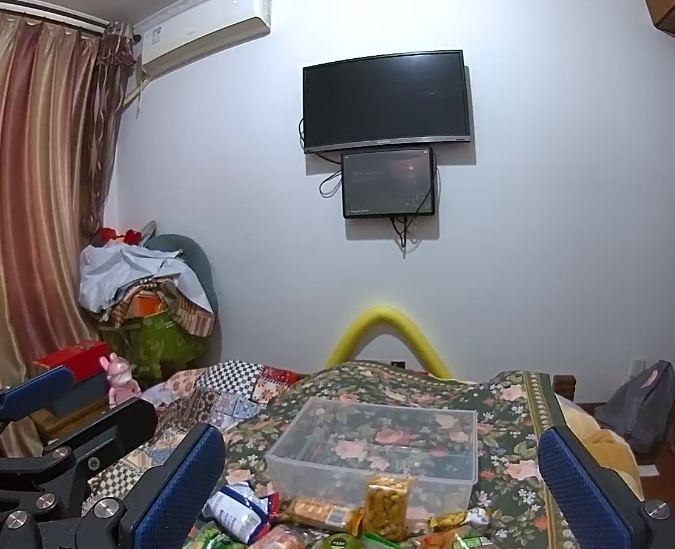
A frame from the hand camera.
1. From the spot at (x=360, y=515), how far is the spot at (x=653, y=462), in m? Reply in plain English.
About 1.46 metres, straight-line.
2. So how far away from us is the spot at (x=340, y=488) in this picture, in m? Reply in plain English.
0.39 metres.
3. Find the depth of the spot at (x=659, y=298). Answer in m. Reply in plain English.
The spot at (x=659, y=298) sits about 1.27 metres away.
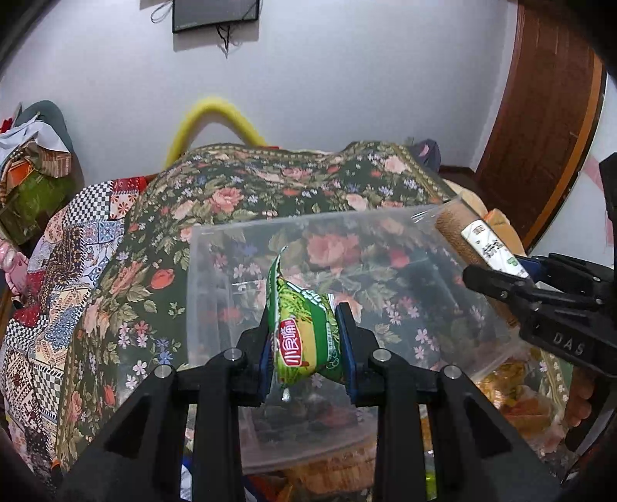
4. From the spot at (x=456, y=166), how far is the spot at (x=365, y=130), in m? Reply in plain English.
About 1.07 metres, straight-line.
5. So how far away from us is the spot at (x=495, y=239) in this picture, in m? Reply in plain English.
0.13 metres.
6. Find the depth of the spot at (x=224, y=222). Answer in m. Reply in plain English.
The spot at (x=224, y=222) sits about 0.26 metres away.
